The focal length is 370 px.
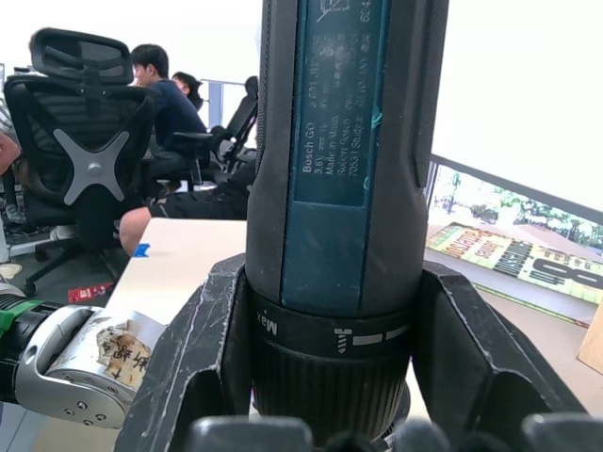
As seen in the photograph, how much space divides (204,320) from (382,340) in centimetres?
3.5

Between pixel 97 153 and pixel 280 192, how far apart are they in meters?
1.553

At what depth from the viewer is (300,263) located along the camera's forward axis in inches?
2.72

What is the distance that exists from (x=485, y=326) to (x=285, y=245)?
3.7cm

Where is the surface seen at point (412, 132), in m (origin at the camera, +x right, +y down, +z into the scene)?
(0.019, -0.016, 0.066)

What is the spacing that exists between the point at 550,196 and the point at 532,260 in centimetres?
52.3

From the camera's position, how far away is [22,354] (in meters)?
0.199

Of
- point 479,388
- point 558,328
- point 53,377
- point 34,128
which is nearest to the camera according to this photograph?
point 479,388

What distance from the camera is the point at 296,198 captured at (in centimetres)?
6.7

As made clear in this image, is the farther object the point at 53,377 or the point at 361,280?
the point at 53,377

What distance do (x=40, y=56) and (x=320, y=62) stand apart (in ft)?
5.012

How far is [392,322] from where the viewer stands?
74 millimetres

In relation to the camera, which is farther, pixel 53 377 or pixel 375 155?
pixel 53 377

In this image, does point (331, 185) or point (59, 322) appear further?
point (59, 322)

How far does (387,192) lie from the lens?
65mm

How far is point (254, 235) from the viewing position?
0.239 ft

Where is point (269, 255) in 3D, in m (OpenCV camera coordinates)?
(-0.006, 0.006, 0.071)

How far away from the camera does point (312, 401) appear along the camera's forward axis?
7.6 centimetres

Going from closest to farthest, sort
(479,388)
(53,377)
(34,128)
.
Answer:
(479,388), (53,377), (34,128)

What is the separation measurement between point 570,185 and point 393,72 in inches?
41.22

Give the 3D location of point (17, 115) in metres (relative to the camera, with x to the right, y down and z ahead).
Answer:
(-0.974, -0.370, 1.251)

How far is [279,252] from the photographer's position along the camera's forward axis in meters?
0.070

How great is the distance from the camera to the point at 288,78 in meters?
0.064
